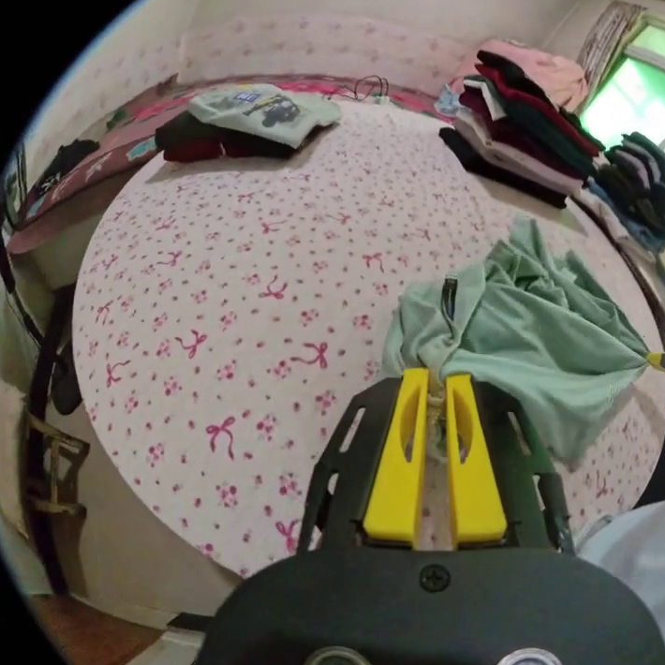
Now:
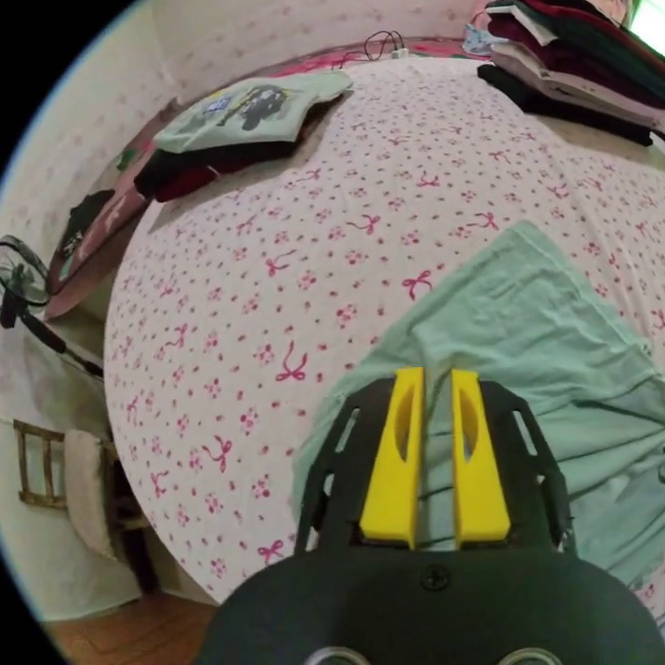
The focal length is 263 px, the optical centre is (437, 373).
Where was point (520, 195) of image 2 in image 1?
[449, 223]
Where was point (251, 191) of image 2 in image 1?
[251, 175]
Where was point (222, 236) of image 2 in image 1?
[223, 199]
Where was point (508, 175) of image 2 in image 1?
[442, 210]
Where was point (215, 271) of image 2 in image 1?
[216, 222]
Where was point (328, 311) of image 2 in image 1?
[306, 262]
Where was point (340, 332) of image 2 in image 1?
[314, 276]
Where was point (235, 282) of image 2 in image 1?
[233, 232]
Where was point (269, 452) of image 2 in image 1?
[239, 345]
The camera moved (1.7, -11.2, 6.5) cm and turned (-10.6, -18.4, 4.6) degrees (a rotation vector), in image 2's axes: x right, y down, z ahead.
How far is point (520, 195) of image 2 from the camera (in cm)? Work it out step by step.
Match in image 1: (449, 223)
Lens distortion: too large to triangulate
Depth ≈ 25.3 cm
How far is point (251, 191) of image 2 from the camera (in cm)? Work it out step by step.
Match in image 1: (251, 175)
Lens distortion: too large to triangulate
Depth ≈ 24.4 cm
